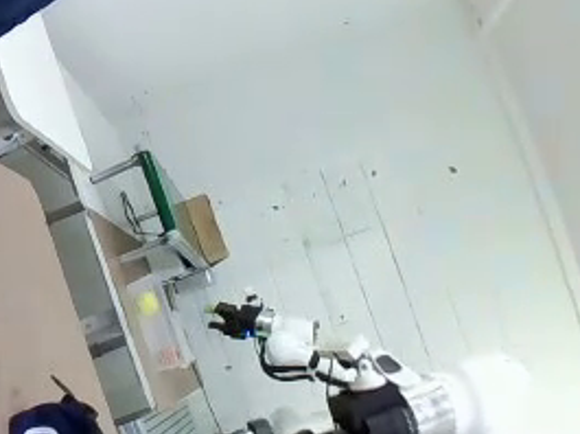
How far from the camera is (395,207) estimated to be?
11.219ft

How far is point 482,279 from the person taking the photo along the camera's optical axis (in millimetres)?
3347

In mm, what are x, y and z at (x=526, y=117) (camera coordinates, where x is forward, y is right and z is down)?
(3422, 1050, -458)

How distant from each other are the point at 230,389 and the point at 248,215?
755mm

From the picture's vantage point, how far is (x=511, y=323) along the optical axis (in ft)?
10.841

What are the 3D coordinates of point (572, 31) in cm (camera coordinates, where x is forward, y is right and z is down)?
(283.7, 106.9, -71.4)

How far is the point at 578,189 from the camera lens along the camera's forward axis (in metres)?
3.146

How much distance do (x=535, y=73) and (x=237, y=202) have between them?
1.394 m

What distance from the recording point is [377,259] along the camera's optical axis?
337.8cm

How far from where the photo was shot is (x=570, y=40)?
2.881 m

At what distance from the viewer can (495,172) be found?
344.2cm

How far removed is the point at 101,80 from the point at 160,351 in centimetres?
152.8

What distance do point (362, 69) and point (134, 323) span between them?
191.7 centimetres

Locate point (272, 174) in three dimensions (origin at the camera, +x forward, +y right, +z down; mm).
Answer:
(3463, -73, -187)

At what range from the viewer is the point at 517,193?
3.421 metres

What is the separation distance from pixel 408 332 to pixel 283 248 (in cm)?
63.7

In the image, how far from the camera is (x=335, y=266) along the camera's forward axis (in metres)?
3.378

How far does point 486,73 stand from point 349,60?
0.630 metres
